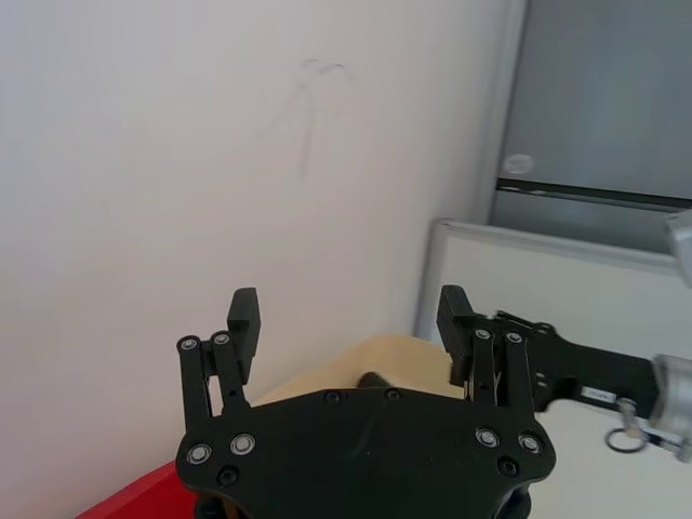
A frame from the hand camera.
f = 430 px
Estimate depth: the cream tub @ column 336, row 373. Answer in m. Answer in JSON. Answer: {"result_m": 0.663}
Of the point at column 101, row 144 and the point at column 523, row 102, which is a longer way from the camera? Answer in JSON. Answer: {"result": "point at column 523, row 102"}
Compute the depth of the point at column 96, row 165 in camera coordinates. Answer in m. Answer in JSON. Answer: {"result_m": 0.326}
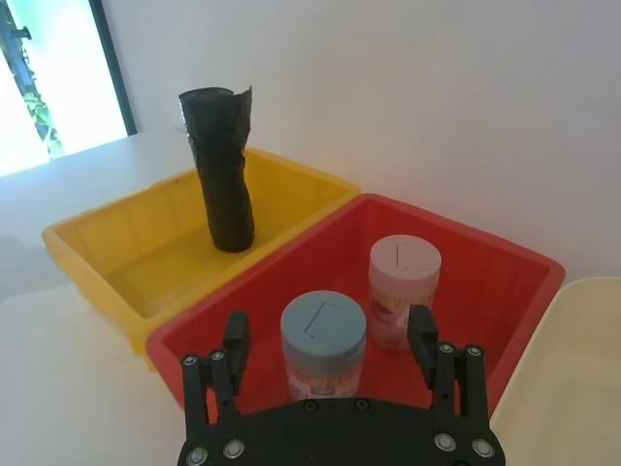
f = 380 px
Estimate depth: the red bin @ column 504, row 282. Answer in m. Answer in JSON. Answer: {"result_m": 0.301}
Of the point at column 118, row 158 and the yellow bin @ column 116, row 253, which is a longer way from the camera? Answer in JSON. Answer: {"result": "point at column 118, row 158"}
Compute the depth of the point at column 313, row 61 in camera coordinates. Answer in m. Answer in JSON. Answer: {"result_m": 0.426}
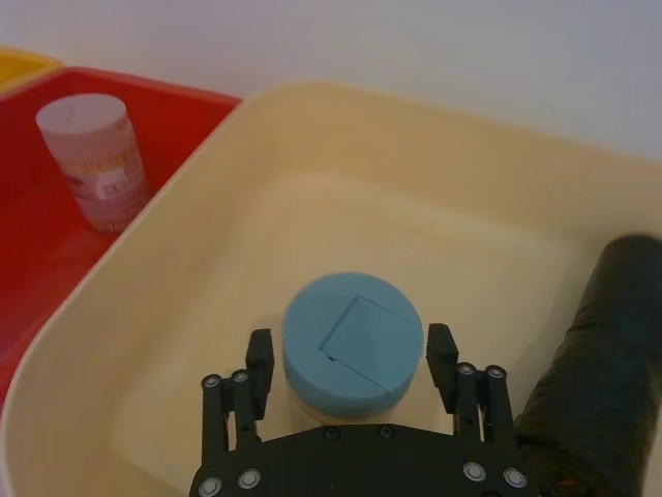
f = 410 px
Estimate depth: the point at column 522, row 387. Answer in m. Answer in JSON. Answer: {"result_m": 0.226}
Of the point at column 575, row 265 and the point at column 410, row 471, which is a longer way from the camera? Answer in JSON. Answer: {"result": "point at column 575, row 265"}
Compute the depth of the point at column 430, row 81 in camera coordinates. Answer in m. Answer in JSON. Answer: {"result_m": 0.316}
